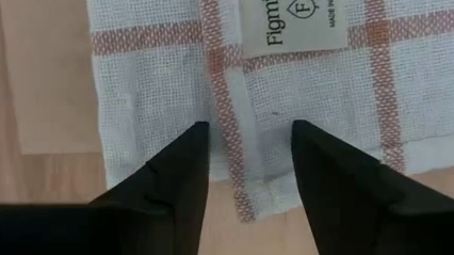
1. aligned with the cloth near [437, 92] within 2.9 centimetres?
no
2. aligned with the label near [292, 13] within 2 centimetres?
no
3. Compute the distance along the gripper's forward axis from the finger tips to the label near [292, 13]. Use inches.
about 0.4 inches
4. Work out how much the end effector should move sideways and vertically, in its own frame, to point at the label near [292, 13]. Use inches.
right 0.4 inches, up 1.5 inches
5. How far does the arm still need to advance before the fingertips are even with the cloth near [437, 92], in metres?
about 0.008 metres
